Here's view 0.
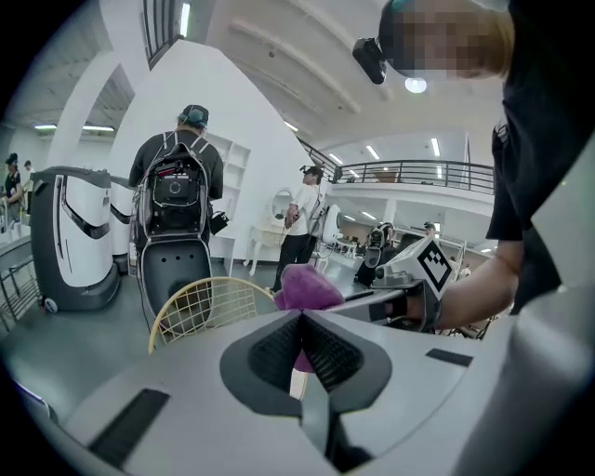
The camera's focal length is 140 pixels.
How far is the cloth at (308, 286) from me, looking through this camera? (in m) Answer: The depth of the cloth at (308, 286) is 0.16 metres.
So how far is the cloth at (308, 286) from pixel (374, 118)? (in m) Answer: distance from the cloth at (308, 286) to pixel (374, 118) is roughly 6.25 metres
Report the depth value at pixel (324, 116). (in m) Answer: Pixel (324, 116) is at a depth of 4.70 metres.
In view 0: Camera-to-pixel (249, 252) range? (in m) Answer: The distance from the camera to pixel (249, 252) is 2.42 metres.
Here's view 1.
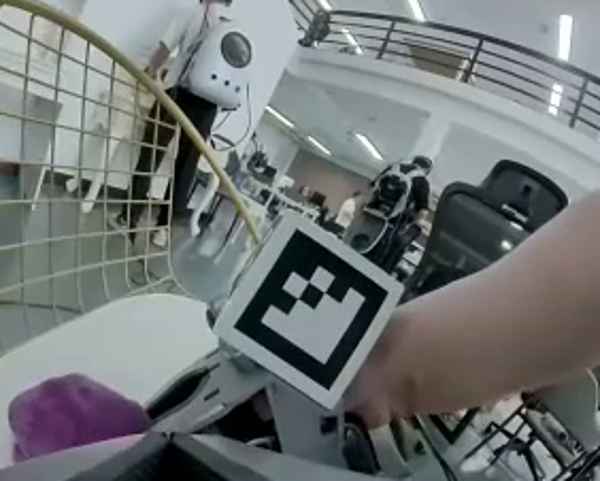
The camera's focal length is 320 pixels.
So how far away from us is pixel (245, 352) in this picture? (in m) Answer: Along the camera's viewing axis, pixel (245, 352) is 0.13 metres out.
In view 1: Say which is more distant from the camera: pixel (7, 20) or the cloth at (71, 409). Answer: Out of pixel (7, 20) and the cloth at (71, 409), the one further from the camera is pixel (7, 20).
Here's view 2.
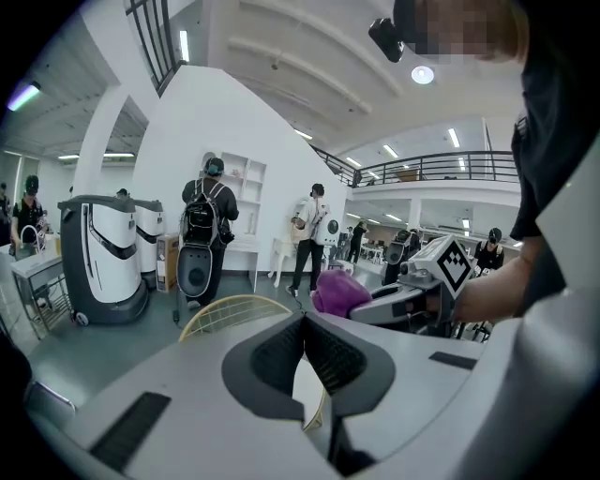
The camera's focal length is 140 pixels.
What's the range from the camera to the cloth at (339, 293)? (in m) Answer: The cloth at (339, 293) is at a depth of 0.18 metres.
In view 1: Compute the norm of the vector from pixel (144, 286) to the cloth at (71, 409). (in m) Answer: The 3D distance between pixel (144, 286) and the cloth at (71, 409) comes to 1.29 metres.
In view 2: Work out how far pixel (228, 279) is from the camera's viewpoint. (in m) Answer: From where the picture was taken, pixel (228, 279) is about 2.10 metres away.
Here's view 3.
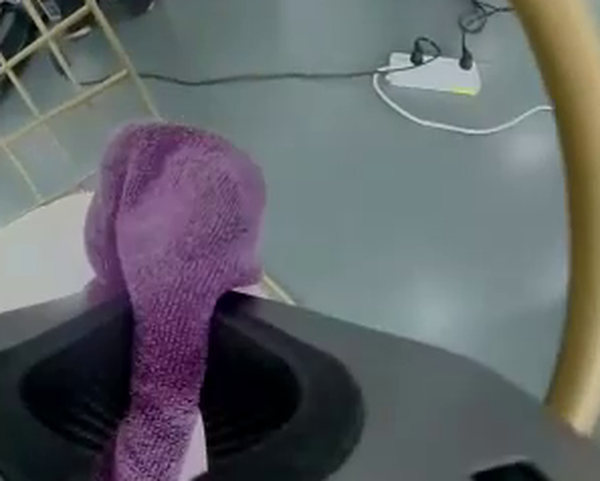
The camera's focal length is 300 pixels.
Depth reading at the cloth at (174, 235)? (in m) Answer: The camera depth at the cloth at (174, 235) is 0.09 metres.
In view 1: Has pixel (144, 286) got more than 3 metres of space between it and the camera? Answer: No
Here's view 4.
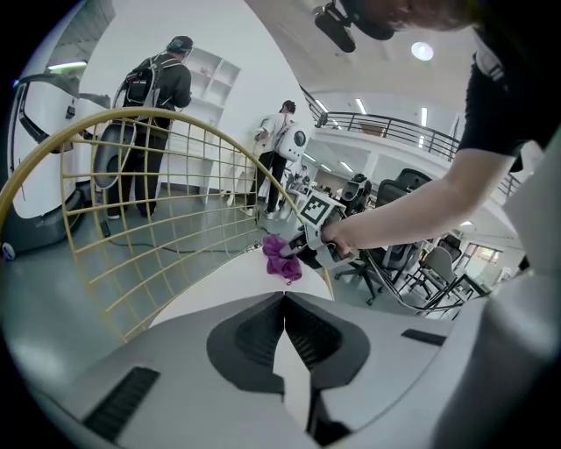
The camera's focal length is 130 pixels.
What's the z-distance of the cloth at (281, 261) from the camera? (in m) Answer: The distance between the lens and the cloth at (281, 261) is 0.33 metres.
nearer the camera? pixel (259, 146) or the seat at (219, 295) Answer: Between pixel (259, 146) and the seat at (219, 295), the lens is nearest to the seat at (219, 295).
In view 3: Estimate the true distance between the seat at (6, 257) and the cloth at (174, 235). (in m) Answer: The straight-line distance between the seat at (6, 257) and the cloth at (174, 235) is 0.16 metres.
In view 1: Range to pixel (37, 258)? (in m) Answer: The camera's distance to pixel (37, 258) comes out to 0.97 metres.
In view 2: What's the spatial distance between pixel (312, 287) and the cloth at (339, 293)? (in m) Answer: The straight-line distance between pixel (312, 287) and the cloth at (339, 293) is 2.19 metres.
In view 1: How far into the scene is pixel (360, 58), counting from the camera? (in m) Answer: From the lens, pixel (360, 58) is about 4.25 metres away.
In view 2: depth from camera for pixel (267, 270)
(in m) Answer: Seen from the camera, pixel (267, 270) lies at a depth of 2.53 metres.
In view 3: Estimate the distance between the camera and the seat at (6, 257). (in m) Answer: Measured from the camera, the seat at (6, 257) is 0.14 metres away.
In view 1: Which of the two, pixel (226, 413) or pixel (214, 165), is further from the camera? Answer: Out of pixel (226, 413) and pixel (214, 165), the one further from the camera is pixel (214, 165).
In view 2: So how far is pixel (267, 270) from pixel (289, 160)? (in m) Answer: The distance of pixel (267, 270) from pixel (289, 160) is about 2.04 metres.
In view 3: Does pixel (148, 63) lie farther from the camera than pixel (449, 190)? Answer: Yes
